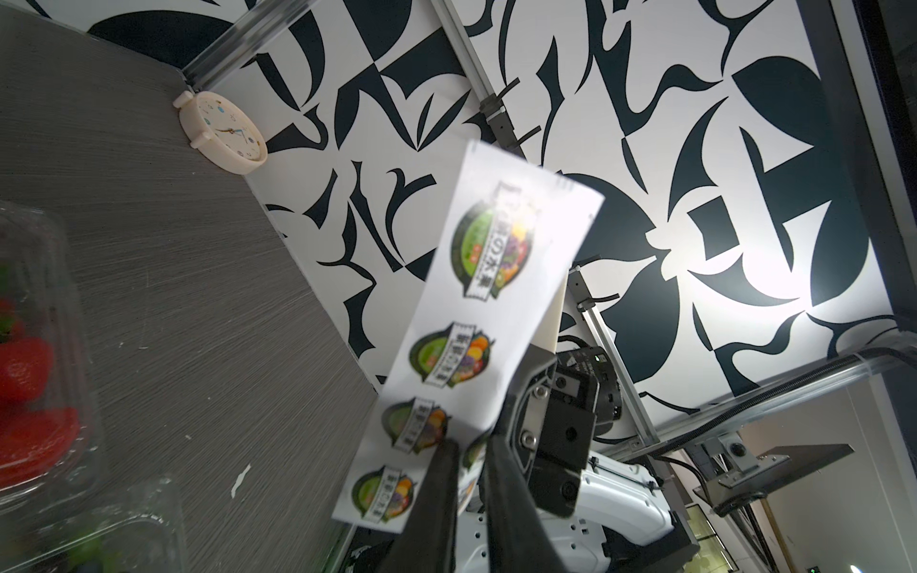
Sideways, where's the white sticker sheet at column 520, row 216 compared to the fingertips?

Looks like 0.011 meters to the right.

